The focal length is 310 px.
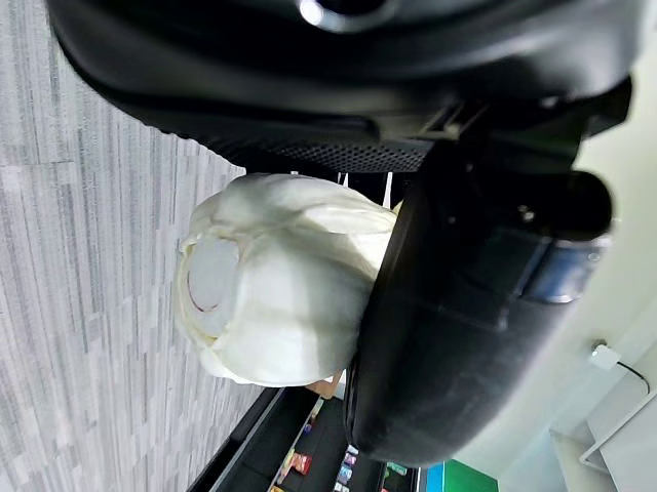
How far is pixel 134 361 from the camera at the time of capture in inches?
46.87

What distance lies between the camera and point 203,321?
0.264 ft

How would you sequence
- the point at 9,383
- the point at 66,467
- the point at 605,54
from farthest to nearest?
the point at 66,467, the point at 9,383, the point at 605,54

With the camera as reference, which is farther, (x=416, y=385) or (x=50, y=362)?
(x=50, y=362)

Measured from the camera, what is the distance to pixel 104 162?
0.812 metres

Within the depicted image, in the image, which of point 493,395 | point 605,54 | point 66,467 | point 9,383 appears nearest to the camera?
point 605,54

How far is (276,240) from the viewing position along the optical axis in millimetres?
74

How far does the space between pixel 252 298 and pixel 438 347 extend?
42 mm

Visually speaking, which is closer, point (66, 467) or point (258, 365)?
point (258, 365)

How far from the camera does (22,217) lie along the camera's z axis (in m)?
0.688

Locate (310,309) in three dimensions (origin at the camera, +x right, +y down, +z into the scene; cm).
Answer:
(-0.8, 1.2, 7.4)

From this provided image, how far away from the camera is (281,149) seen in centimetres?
7.6

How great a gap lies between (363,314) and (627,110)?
0.062 meters

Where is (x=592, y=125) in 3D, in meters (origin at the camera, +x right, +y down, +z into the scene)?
(0.040, -0.021, 0.050)

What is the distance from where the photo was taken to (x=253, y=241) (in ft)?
0.244

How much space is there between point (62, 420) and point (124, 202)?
2.338ft

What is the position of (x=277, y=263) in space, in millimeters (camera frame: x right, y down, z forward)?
(-15, 1, 72)

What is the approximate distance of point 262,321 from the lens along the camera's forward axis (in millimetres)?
73

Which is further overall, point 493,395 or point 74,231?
point 74,231

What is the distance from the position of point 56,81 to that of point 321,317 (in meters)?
0.923

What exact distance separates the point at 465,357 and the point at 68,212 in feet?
3.338

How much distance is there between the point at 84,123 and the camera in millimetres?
737

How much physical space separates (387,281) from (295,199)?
34mm
